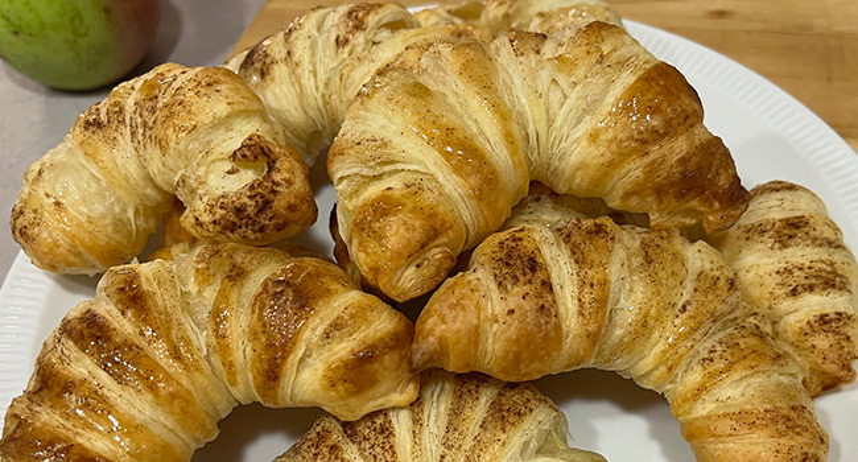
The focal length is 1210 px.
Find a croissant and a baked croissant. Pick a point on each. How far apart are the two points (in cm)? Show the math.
Croissant: pixel (157, 168), depth ≈ 38.6 cm
Baked croissant: pixel (514, 137), depth ≈ 36.2 cm
Difference across the image ≈ 11.2 cm
Depth difference = 38.6 - 36.2 = 2.4 cm
Straight-line distance = √(difference across the image² + depth difference²) = √(11.2² + 2.4²) = 11.5 cm
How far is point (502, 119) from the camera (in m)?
0.361
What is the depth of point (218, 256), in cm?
36.5
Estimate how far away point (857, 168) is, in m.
0.419
